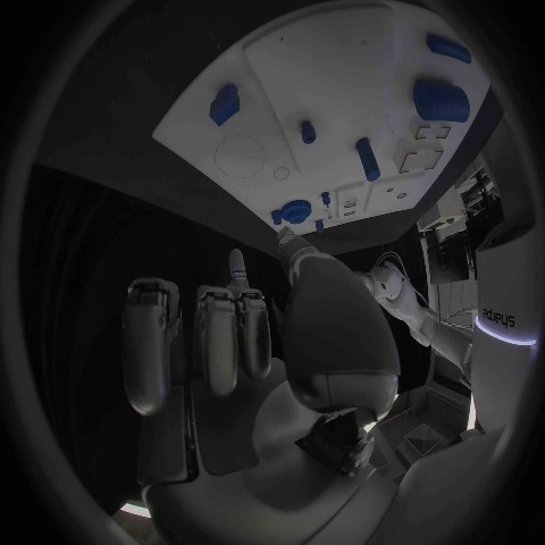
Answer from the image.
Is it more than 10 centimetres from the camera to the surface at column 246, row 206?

yes

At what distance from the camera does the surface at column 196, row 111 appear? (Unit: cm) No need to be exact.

I'd say 10 centimetres.

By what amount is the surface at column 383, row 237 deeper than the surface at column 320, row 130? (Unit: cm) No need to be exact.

Close to 42 centimetres.

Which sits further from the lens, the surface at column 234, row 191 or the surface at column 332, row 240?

The surface at column 332, row 240 is the farther one.

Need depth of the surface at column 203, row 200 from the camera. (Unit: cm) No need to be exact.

Somewhere near 24 centimetres.

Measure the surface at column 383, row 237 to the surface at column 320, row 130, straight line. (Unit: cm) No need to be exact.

About 60 centimetres.

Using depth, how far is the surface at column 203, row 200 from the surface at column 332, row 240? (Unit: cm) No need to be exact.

Looks like 45 centimetres.

